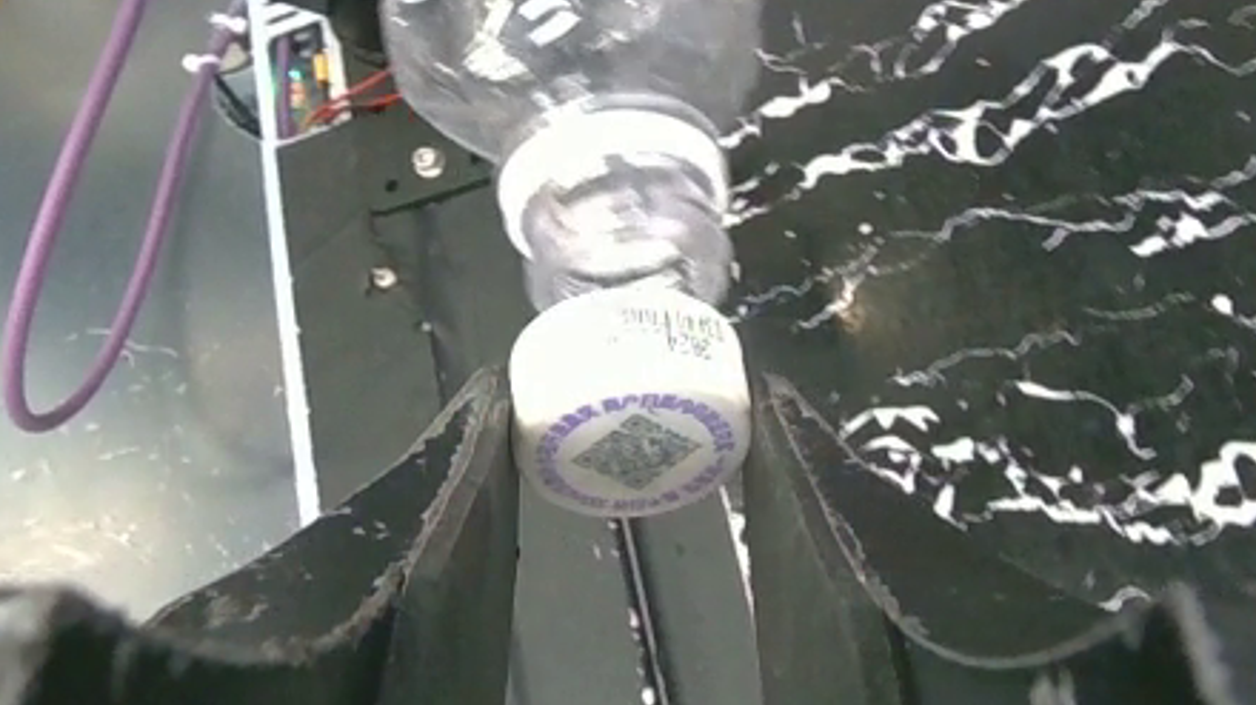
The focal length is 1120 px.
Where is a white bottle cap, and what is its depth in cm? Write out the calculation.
Pixel: (626, 375)
Endpoints: (514, 411), (748, 393)
Size in pixels = √((748 − 514)² + (411 − 393)²) = 235 px
True size ≈ 2.7 cm
Distance from the camera = focal length × true size ÷ size in pixels = 1120 × 2.7 ÷ 235 = 12.9 cm
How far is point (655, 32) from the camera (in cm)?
15.8
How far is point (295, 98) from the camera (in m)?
0.529
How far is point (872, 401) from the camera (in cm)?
42.5
